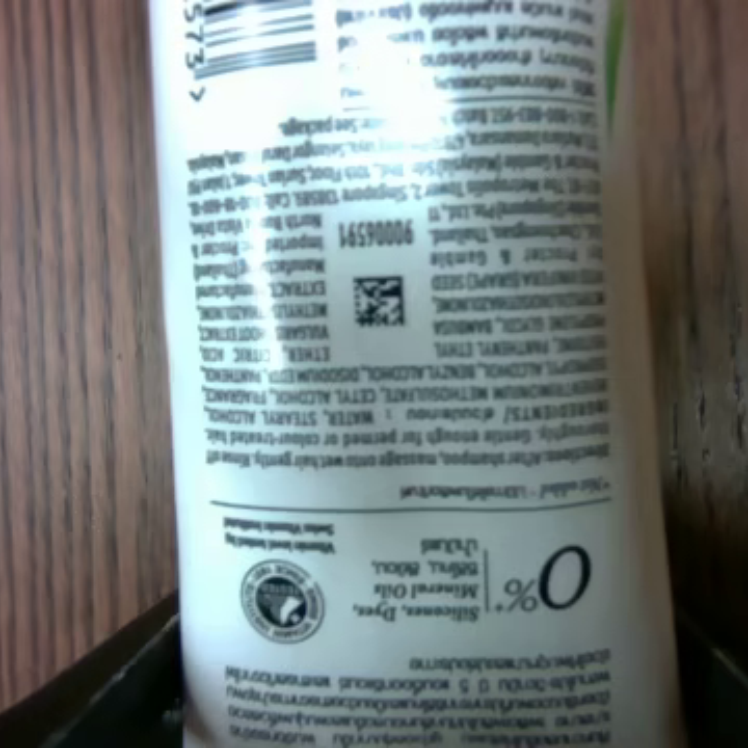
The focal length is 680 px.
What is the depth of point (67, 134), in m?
0.114
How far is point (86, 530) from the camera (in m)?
0.116
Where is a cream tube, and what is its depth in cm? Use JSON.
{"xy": [424, 551], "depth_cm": 6.0}
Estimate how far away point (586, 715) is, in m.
0.062
